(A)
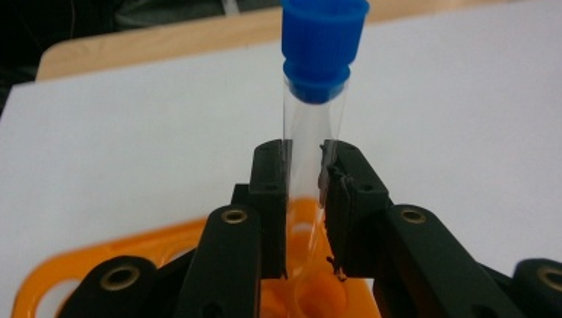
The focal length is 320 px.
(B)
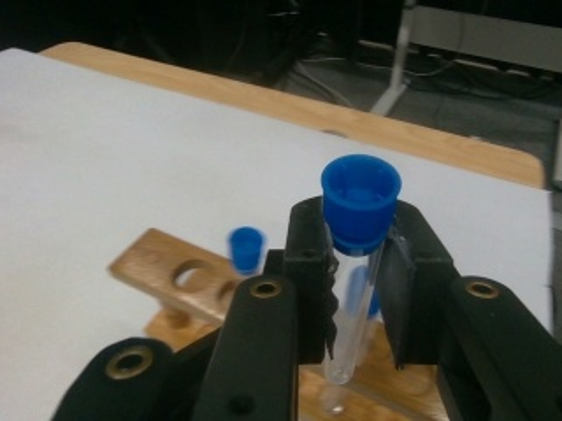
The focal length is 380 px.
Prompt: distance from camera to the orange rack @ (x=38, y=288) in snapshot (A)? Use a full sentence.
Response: The range from the camera to the orange rack @ (x=38, y=288) in snapshot (A) is 4.4 in.

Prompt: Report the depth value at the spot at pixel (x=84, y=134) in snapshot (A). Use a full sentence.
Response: The z-distance from the camera to the spot at pixel (x=84, y=134) in snapshot (A) is 8.8 in.

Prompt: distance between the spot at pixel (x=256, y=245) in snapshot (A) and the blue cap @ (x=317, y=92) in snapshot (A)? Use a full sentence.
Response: Between the spot at pixel (x=256, y=245) in snapshot (A) and the blue cap @ (x=317, y=92) in snapshot (A), the distance is 1.2 in.

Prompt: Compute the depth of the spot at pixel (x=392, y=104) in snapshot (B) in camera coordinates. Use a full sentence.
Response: Seen from the camera, the spot at pixel (x=392, y=104) in snapshot (B) lies at a depth of 65.0 in.

